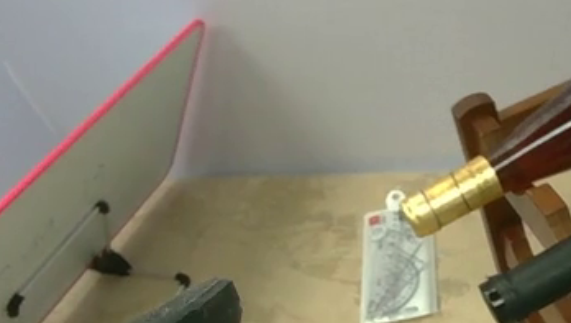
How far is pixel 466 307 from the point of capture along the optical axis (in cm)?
68.9

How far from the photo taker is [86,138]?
716 mm

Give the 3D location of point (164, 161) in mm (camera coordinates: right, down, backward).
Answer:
(-152, 2, -1010)

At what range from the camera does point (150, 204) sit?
104.7 cm

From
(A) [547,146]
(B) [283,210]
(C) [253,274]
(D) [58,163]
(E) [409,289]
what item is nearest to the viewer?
(A) [547,146]

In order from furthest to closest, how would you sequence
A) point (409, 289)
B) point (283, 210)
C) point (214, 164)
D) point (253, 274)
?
point (214, 164) → point (283, 210) → point (253, 274) → point (409, 289)

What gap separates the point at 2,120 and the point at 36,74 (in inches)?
3.06

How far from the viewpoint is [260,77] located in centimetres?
88.9

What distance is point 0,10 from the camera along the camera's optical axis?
992 millimetres

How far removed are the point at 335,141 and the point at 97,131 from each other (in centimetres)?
29.5

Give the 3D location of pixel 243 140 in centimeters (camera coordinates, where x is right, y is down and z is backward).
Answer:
(-4.9, -2.6, -97.5)

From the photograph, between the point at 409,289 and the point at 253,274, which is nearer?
the point at 409,289

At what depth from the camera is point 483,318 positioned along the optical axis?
26.34 inches

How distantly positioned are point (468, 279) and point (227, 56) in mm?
388

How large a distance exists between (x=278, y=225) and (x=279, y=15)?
0.831 feet

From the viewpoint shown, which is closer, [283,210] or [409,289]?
[409,289]

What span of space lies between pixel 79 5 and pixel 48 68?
13.9 cm

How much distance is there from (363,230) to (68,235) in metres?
0.31

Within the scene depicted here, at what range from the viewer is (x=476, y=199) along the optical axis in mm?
432

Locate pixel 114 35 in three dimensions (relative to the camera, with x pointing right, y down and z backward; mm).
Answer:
(-197, -149, -939)

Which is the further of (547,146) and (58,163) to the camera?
(58,163)

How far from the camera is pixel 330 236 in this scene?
0.85 meters

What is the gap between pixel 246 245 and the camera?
89.8 centimetres
